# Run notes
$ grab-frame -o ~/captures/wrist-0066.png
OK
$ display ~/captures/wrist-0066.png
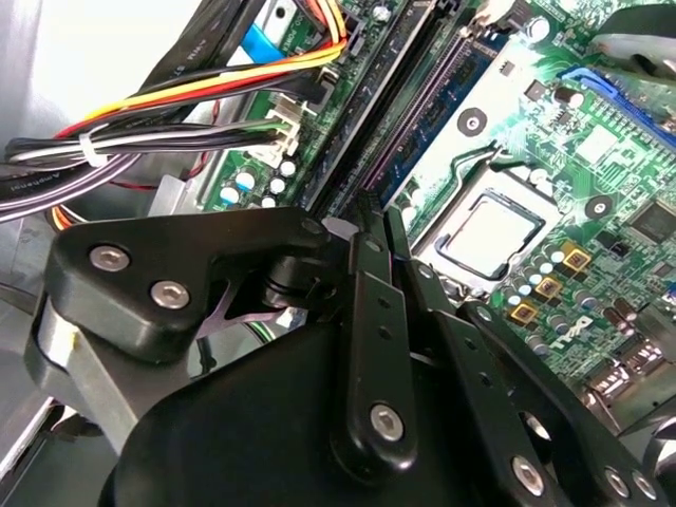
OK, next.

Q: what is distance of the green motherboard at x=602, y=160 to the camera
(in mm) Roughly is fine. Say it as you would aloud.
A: one hundred seventy-eight millimetres
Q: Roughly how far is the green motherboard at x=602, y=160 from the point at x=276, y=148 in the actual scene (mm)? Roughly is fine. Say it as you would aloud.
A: one hundred thirty-nine millimetres
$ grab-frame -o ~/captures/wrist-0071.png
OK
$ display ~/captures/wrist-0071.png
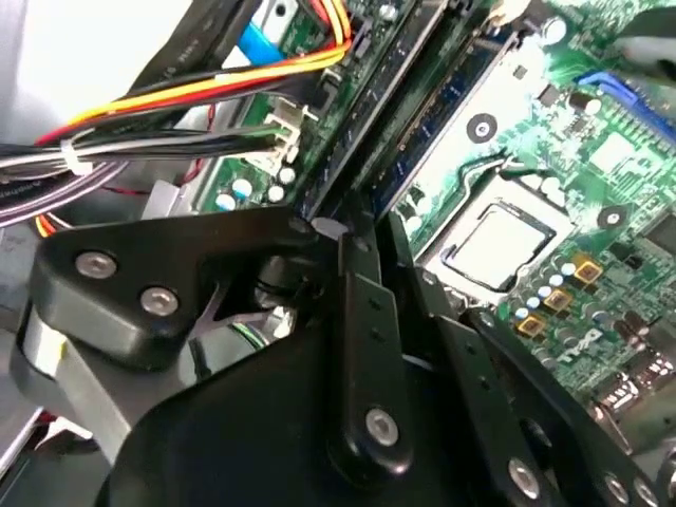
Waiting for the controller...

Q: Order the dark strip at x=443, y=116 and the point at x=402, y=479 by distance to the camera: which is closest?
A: the point at x=402, y=479
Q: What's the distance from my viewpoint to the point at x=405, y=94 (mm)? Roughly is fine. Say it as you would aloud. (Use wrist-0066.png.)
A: one hundred fifty-nine millimetres
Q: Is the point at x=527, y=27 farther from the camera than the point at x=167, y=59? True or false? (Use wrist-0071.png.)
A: true
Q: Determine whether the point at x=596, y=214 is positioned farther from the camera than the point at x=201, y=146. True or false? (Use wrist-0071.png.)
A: true
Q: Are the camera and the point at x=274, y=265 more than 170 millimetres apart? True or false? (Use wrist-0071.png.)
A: false
